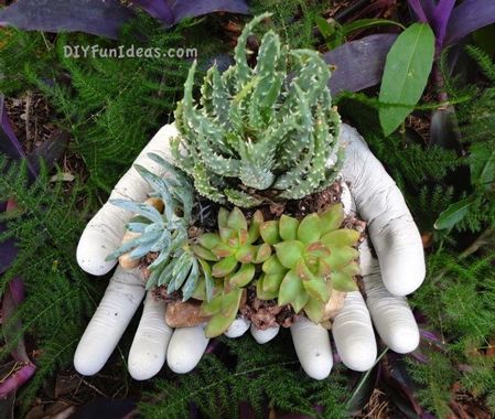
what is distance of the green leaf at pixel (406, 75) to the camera Approx. 60 cm
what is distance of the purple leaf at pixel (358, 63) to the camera Approx. 61 cm
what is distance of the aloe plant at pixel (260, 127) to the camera Approx. 49 cm
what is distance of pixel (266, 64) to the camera Approx. 47 cm
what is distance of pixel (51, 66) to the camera Approx. 69 cm
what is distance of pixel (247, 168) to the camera Approx. 49 cm
